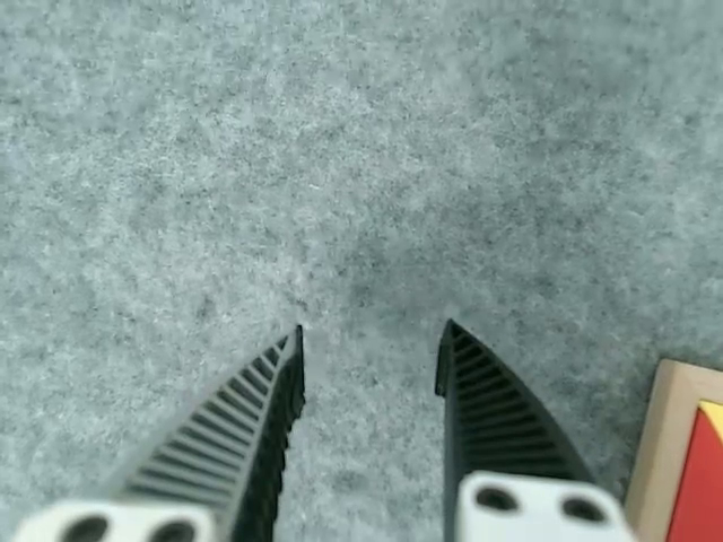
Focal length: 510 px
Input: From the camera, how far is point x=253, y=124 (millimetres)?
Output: Roughly 154 mm from the viewpoint.
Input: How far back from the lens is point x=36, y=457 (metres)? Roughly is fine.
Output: 0.16 m, roughly.
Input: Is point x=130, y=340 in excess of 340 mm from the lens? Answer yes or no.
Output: No
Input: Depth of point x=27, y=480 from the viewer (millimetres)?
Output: It's roughly 157 mm from the lens.
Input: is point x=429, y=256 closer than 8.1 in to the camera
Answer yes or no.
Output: Yes
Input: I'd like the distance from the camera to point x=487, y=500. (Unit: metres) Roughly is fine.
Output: Its depth is about 0.07 m.
